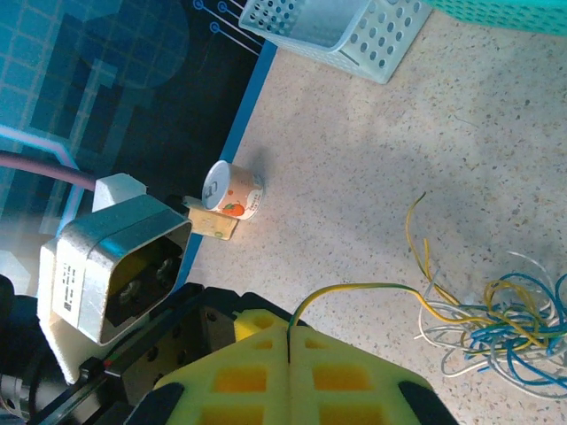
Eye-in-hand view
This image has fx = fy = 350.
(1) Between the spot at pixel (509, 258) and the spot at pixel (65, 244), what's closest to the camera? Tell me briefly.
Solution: Going with the spot at pixel (65, 244).
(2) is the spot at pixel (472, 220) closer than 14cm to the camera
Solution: no
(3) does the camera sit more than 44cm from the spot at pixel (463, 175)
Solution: no
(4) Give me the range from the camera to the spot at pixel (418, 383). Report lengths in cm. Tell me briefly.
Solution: 6.2cm or so.
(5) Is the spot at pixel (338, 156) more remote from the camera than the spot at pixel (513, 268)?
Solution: yes
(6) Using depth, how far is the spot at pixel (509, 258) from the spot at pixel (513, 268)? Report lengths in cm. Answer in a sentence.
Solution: That's roughly 0.8cm.
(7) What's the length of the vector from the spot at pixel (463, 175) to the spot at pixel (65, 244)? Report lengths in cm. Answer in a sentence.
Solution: I'd say 27.7cm.
